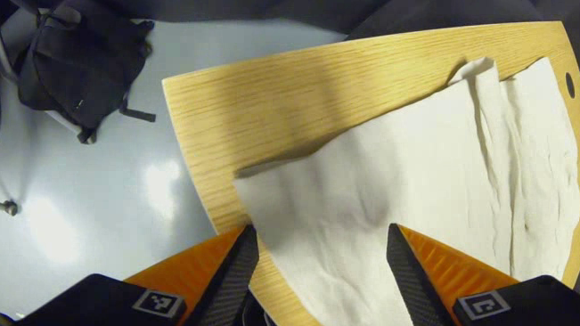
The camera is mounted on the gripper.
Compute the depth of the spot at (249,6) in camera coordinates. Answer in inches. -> I'd say 26.0 in.
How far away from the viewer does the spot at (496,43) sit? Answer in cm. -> Around 24.6 cm.
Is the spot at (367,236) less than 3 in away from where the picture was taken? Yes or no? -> no
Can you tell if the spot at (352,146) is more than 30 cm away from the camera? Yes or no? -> no
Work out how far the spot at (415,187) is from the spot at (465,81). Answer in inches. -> Roughly 4.8 in.
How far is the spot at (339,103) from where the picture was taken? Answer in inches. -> About 7.4 in from the camera.
